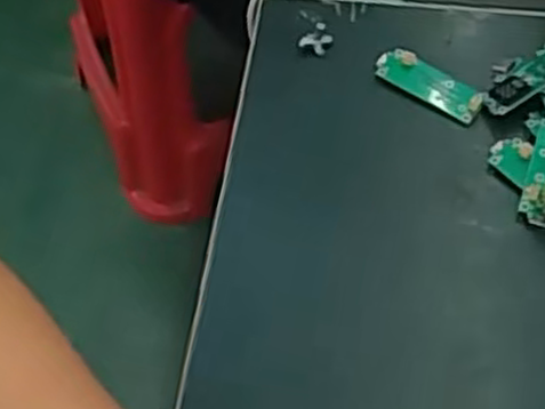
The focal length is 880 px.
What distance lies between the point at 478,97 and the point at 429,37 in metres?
0.044

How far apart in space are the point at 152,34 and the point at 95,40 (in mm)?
148

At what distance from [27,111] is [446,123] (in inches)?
47.72

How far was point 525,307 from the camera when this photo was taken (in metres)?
0.323

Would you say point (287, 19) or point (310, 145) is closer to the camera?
point (310, 145)

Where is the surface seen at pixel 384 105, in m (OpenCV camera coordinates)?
(0.050, -0.044, 0.381)

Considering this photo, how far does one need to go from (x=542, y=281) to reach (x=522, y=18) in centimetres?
13.9

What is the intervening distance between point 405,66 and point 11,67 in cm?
125.8

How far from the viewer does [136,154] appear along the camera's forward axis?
1.216m

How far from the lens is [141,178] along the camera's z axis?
1241mm

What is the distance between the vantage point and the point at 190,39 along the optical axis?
3.407 ft

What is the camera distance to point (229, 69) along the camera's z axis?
1.038 metres

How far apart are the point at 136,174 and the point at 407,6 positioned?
86.3cm

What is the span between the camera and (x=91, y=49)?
121.3cm

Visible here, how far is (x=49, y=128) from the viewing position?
1.452m

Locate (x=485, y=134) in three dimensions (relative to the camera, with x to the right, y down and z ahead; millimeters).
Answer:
(91, -30, 364)

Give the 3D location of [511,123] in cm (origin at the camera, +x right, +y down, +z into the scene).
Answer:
(10.2, -3.4, 36.3)

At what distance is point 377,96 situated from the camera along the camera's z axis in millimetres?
385

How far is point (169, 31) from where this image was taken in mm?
1049
